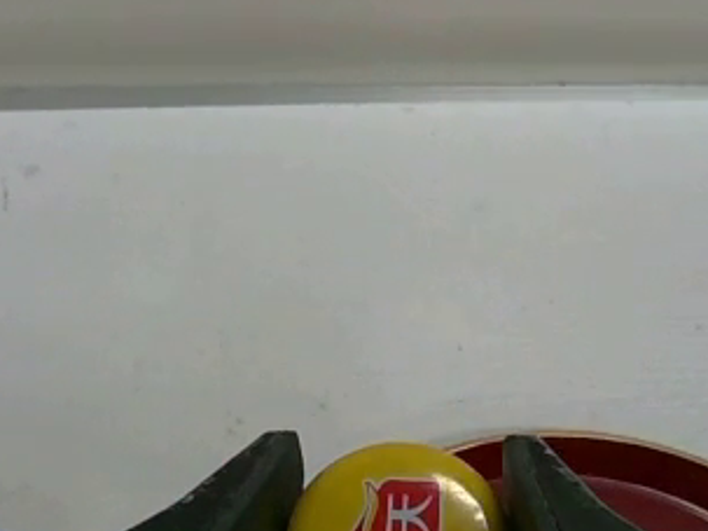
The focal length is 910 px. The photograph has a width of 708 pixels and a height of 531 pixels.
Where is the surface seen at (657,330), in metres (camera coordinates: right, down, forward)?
(0.154, 0.033, 0.450)

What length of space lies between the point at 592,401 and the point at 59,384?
0.255 m

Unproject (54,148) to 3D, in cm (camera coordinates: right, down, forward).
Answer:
(-16.6, -6.4, 53.2)

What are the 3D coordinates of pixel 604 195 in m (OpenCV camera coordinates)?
(0.139, -0.039, 0.503)

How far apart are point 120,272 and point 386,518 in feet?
1.251

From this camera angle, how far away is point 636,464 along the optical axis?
1.279 feet

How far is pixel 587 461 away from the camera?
395mm

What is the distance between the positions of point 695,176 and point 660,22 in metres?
0.095

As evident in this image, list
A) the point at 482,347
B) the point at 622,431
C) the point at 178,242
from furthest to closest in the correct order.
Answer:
the point at 178,242, the point at 482,347, the point at 622,431

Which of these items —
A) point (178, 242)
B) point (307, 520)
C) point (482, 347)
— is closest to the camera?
point (307, 520)

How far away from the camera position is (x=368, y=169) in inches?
20.35

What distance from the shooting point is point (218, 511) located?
0.351ft

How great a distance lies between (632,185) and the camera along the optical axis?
0.507 meters

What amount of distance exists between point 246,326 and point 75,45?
0.677ft

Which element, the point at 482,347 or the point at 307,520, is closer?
the point at 307,520

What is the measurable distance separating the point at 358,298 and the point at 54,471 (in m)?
0.165

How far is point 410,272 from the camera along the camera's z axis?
1.559 feet

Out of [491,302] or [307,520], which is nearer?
[307,520]

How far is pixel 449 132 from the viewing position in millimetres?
533

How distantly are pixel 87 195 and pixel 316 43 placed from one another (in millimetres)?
156

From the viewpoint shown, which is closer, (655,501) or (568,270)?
(655,501)

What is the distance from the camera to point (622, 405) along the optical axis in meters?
0.426

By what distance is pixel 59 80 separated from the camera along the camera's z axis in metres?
0.564
